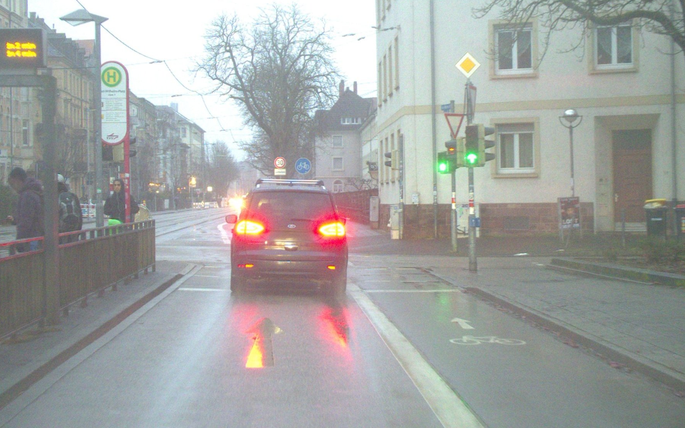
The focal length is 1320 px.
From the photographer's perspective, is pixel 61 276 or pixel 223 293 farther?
pixel 223 293

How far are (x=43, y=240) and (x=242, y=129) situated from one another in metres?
53.3

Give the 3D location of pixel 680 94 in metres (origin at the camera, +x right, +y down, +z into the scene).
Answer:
(9.72, -3.42, 37.96)

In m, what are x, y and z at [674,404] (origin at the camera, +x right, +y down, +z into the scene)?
(2.40, 1.37, 9.56)

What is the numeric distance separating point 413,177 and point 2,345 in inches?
1185

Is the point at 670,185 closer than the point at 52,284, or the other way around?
the point at 52,284

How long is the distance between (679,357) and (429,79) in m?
29.5

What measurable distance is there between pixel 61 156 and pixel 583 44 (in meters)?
27.4

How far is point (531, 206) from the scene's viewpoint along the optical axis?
3989cm

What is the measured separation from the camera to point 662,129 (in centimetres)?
3903

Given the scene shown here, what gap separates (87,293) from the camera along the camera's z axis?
52.7ft

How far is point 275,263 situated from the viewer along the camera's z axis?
19745 millimetres

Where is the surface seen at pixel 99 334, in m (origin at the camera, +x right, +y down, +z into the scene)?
(-2.54, 1.25, 13.77)

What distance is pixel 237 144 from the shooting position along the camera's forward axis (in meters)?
68.2

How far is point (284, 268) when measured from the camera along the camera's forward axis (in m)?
19.7

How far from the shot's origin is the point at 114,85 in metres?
22.0

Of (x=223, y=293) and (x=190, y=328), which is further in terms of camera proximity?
(x=223, y=293)

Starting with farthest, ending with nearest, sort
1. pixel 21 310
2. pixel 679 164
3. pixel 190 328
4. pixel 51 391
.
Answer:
pixel 679 164
pixel 190 328
pixel 21 310
pixel 51 391

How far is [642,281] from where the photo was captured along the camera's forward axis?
2090cm

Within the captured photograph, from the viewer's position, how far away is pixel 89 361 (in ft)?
39.0

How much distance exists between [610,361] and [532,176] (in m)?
27.7

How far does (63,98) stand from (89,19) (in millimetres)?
4898

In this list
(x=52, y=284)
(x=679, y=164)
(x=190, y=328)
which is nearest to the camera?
(x=52, y=284)
